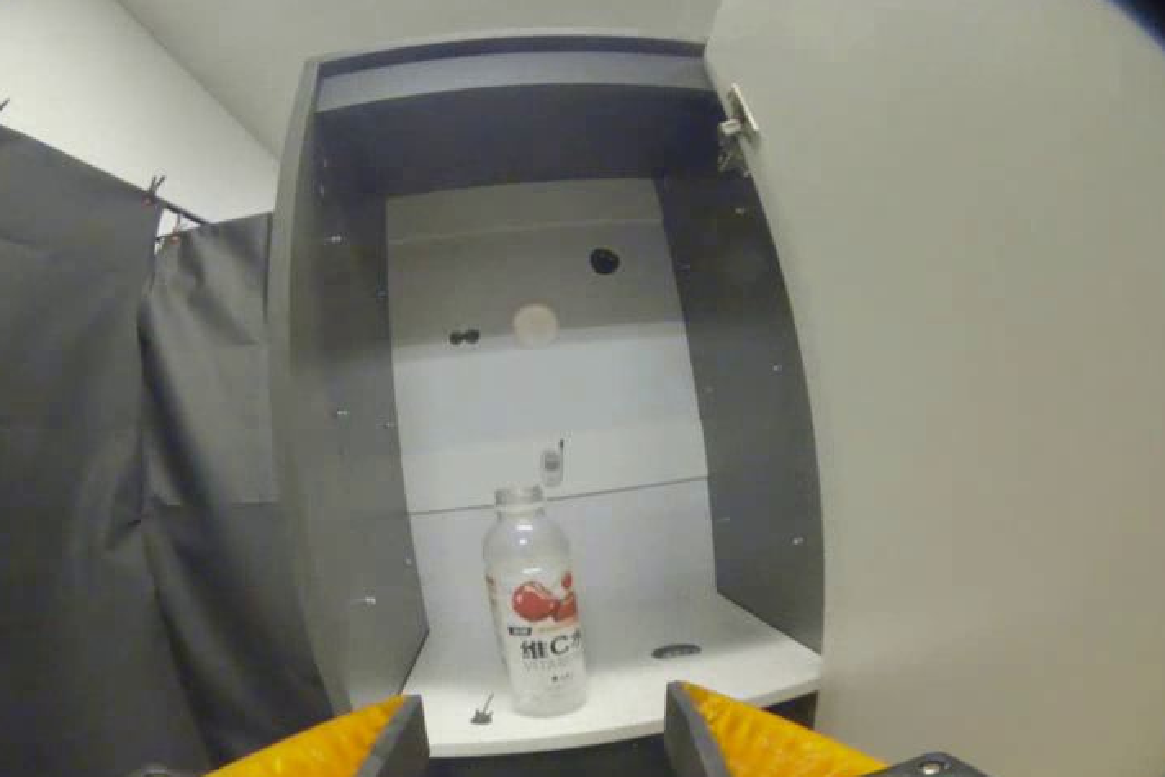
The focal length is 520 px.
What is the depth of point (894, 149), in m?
0.173
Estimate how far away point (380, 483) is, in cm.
46.7
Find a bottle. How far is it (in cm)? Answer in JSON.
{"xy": [529, 576], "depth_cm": 33.9}
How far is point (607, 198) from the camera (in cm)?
59.6
